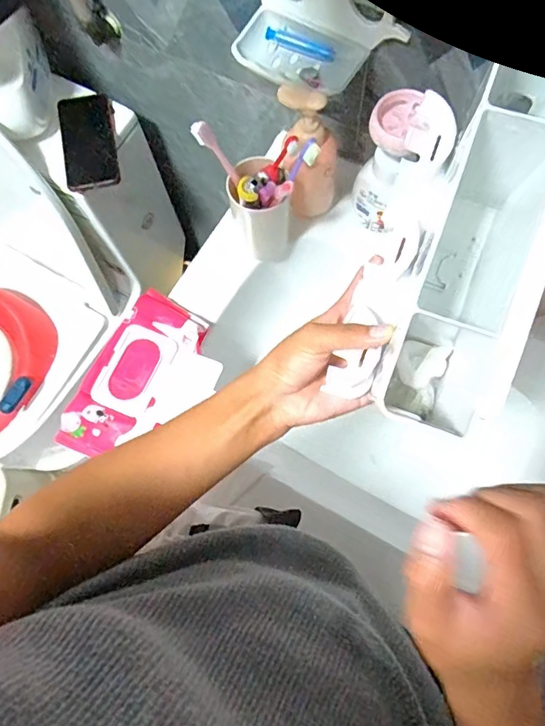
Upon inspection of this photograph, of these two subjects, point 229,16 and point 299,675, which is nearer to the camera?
point 299,675

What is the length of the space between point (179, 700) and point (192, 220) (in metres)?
0.864

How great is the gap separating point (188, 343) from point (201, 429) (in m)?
0.202

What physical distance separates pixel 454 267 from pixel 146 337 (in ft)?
1.108

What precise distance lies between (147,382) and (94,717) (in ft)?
1.244

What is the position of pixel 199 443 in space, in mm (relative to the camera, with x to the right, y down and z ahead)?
(-53, 59, 358)

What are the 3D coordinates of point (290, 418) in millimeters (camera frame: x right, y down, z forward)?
(14, 42, 369)

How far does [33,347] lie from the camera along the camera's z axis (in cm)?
95.2

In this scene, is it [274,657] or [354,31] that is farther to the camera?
[354,31]

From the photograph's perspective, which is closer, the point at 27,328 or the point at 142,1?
the point at 142,1

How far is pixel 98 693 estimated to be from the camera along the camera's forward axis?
0.605 feet

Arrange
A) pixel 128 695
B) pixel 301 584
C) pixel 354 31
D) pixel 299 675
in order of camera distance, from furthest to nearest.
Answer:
pixel 354 31 > pixel 301 584 > pixel 299 675 > pixel 128 695

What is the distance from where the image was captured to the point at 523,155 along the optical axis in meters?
0.284

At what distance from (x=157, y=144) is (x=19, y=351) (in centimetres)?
46.7

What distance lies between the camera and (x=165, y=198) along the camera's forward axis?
2.927 ft

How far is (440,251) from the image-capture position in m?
0.359

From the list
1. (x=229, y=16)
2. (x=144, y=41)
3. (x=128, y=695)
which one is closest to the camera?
(x=128, y=695)

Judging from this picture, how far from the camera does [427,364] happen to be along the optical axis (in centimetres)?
32.4

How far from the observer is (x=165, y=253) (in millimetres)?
960

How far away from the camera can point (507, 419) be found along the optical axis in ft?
1.974

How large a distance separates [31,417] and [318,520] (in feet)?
2.160

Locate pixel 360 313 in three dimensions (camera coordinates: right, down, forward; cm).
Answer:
(6.3, -3.6, 35.1)

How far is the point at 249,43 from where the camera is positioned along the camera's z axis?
50.5 centimetres
